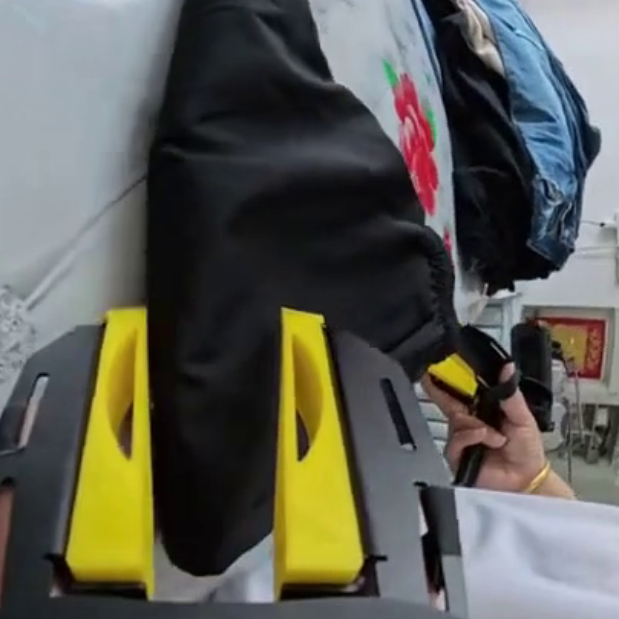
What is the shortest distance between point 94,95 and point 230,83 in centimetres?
6.1

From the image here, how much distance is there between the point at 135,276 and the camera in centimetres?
17.3

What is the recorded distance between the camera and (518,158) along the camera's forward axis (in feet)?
2.772

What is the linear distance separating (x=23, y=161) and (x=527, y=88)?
1071 mm

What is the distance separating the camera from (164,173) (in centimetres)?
16.6

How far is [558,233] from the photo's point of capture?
0.995m

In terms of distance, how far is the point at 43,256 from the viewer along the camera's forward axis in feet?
0.441

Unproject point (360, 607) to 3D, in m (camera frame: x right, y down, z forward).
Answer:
(0.009, 0.041, 0.052)

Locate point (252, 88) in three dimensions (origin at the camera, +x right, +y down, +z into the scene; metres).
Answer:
(-0.024, -0.103, 0.185)

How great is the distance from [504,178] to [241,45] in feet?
2.646

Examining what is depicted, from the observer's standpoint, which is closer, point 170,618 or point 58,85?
point 170,618

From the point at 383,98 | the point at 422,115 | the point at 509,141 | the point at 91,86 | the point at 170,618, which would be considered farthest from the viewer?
the point at 509,141

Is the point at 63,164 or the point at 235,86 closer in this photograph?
the point at 63,164

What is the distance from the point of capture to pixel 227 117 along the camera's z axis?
0.181m

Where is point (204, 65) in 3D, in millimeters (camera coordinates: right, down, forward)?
(-44, -111, 173)

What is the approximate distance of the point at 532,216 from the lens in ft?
2.818

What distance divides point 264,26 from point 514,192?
0.806 metres

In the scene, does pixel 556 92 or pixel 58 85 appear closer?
pixel 58 85

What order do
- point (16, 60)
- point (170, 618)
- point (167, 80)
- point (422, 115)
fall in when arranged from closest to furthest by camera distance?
point (170, 618) < point (16, 60) < point (167, 80) < point (422, 115)

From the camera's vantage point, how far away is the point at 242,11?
18.3 cm

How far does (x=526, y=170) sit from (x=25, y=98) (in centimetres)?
94.0

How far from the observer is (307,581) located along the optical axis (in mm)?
62
